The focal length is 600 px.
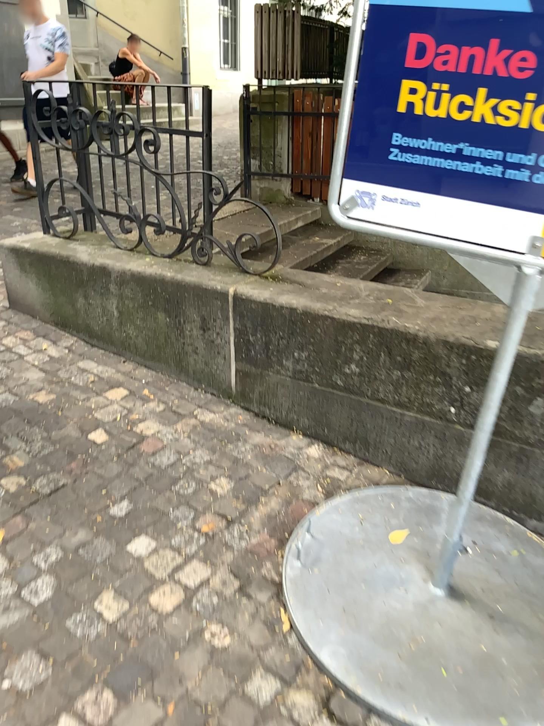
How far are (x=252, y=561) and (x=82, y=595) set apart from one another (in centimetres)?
51

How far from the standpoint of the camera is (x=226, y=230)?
449 centimetres

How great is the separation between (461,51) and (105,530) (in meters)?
1.70

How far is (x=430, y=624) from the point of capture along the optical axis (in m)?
1.69

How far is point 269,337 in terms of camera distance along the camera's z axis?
2518mm

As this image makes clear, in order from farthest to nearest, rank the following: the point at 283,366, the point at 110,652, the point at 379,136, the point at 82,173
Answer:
the point at 82,173
the point at 283,366
the point at 110,652
the point at 379,136

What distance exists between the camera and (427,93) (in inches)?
54.4

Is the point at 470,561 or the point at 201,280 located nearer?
the point at 470,561

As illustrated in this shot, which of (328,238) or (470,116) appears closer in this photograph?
(470,116)

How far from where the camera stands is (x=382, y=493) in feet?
7.23

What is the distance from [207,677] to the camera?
1.53 meters

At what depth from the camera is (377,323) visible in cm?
224

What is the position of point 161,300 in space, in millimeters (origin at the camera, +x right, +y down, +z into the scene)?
(-504, -250, 2777)

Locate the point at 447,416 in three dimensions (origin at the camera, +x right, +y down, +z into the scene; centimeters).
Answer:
(64, 22, 219)

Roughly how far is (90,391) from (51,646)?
4.38 ft

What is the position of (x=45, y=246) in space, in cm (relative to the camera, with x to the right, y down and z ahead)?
(-120, -58, 322)

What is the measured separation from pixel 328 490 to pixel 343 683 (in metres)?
0.80

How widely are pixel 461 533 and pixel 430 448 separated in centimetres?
36

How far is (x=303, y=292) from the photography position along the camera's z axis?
2500mm

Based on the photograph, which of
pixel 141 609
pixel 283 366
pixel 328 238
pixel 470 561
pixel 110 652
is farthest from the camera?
pixel 328 238

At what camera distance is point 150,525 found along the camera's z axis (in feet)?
6.62

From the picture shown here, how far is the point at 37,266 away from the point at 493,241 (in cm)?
260

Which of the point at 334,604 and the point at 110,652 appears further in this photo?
the point at 334,604
